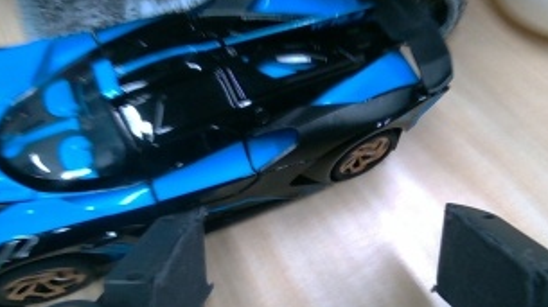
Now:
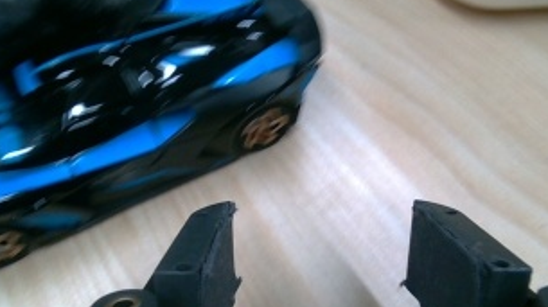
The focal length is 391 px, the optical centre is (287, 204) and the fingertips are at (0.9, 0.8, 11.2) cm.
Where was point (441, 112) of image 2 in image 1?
[507, 161]
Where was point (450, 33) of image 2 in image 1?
[515, 63]
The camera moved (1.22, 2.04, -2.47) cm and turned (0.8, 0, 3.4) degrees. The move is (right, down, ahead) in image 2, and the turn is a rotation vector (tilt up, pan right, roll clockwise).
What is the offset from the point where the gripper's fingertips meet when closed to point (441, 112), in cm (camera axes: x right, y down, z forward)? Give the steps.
In image 1: (507, 161)
Lens distortion: small
Corrected for the turn = (507, 161) rotated by (-0.8, 0, -3.4) degrees = (504, 154)
Disparity in x = 504 - 441 = 63 px
Pixels from centre = 504 - 287 = 217 px
Depth = (focal length * move right - pixels from centre * move ahead) / disparity = (391 * 1.22 - 217 * (-2.47)) / 63 = (477.02 - (-535.99)) / 63 = 1013.01 / 63 = 16.1 cm
Right of the camera = (x - centre x) * depth / focal length = (441 - 287) * 16.1 / 391 = 6.3 cm
Down from the camera = (y - centre y) * depth / focal length = (112 - 204) * 16.1 / 391 = -3.8 cm
Offset = (right, down, depth) - fingertips = (6.3, -3.8, 16.1) - (0.9, 0.8, 11.2) = (5.4, -4.6, 4.9) cm
Is that point where the fingertips would close? no
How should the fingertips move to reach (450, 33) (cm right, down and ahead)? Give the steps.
In image 1: (515, 63)
Lens distortion: small
Corrected for the turn = (515, 63) rotated by (-0.8, 0, -3.4) degrees = (505, 56)
Disparity in x = 505 - 450 = 55 px
Pixels from centre = 505 - 287 = 218 px
Depth = (focal length * move right - pixels from centre * move ahead) / disparity = (391 * 1.22 - 218 * (-2.47)) / 55 = (477.02 - (-538.46)) / 55 = 1015.48 / 55 = 18.5 cm
Right of the camera = (x - centre x) * depth / focal length = (450 - 287) * 18.5 / 391 = 7.7 cm
Down from the camera = (y - centre y) * depth / focal length = (33 - 204) * 18.5 / 391 = -8.1 cm
Offset = (right, down, depth) - fingertips = (7.7, -8.1, 18.5) - (0.9, 0.8, 11.2) = (6.8, -8.9, 7.3) cm
Is that point where the fingertips would close? no
